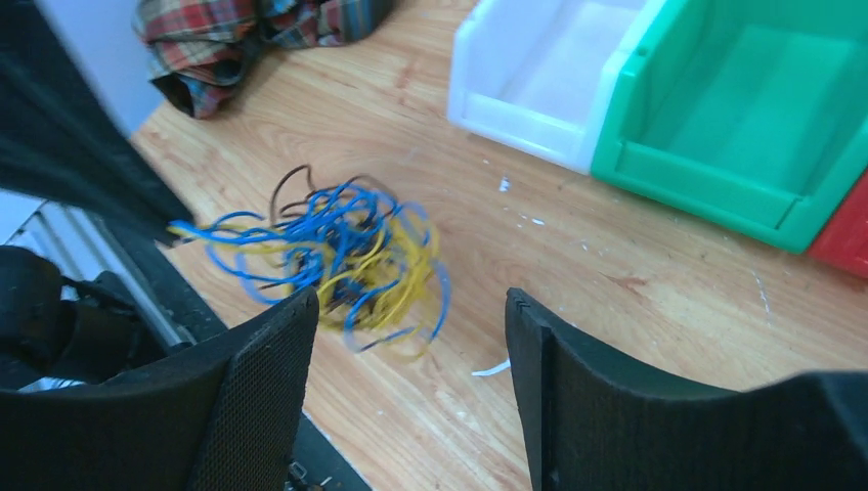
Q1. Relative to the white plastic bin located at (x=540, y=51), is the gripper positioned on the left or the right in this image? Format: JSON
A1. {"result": "left"}

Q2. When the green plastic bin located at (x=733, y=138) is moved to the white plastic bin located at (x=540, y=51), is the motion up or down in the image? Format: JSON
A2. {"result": "up"}

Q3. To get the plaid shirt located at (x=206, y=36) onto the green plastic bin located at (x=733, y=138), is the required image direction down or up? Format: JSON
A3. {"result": "down"}

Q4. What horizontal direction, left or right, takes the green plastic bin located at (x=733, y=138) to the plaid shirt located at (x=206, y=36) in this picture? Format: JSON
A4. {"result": "left"}

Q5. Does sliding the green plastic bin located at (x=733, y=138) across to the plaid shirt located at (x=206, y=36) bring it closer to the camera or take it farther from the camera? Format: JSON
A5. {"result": "farther"}

